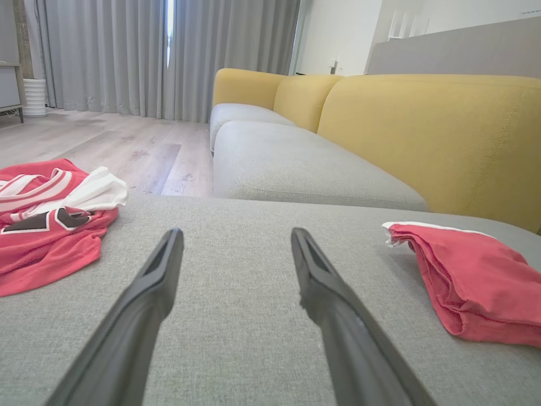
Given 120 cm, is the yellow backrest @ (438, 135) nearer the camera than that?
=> Yes
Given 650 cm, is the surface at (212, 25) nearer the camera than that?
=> Yes
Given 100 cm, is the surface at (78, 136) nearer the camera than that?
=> No
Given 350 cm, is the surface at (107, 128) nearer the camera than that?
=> Yes
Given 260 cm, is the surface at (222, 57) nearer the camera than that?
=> No
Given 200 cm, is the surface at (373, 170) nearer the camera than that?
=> Yes
